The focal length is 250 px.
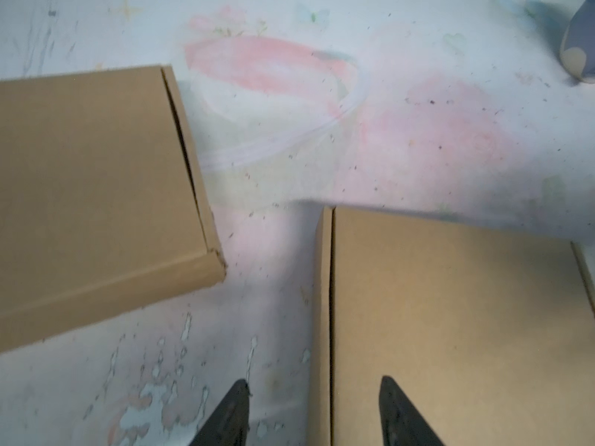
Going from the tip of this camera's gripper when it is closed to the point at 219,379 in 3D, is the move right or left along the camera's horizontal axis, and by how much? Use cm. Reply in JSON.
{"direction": "left", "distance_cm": 5.4}

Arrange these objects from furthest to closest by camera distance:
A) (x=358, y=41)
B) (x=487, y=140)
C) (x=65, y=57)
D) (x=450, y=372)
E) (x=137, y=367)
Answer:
(x=358, y=41)
(x=487, y=140)
(x=65, y=57)
(x=137, y=367)
(x=450, y=372)

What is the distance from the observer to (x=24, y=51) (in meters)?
0.243

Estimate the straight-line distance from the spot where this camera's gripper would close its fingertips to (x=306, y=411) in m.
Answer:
0.087

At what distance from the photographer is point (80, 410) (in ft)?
0.474

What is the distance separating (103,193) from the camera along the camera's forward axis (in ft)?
0.507

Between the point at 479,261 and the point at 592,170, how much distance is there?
27.1 centimetres

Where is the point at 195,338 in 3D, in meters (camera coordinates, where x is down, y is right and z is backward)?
(0.073, -0.067, -0.166)

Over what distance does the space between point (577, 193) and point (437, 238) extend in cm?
24.3

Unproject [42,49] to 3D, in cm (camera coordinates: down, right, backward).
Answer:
(-14.2, -22.1, -24.6)

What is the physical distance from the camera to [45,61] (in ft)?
0.793

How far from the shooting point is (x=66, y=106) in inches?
6.85

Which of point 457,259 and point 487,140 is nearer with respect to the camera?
point 457,259

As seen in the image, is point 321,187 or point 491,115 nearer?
point 321,187

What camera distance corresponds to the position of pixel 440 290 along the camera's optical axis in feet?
0.501

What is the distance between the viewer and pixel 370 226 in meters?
0.165

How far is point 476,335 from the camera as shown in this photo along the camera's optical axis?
14.4cm

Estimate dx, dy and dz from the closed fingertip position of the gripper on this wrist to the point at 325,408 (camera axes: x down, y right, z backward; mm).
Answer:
(29, 10, -29)

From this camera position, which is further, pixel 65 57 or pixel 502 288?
pixel 65 57

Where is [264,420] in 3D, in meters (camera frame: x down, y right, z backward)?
(0.117, -0.020, -0.151)

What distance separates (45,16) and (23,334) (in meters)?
0.275

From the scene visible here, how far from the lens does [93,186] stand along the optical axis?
15.6 cm

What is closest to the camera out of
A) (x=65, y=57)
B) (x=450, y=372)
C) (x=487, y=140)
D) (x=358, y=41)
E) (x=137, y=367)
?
(x=450, y=372)

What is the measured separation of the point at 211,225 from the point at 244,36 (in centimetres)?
23.1

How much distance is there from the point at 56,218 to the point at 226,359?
122 millimetres

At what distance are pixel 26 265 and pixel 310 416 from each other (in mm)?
171

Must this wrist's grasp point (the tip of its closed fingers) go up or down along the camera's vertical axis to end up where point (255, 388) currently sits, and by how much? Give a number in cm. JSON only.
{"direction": "down", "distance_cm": 4.3}
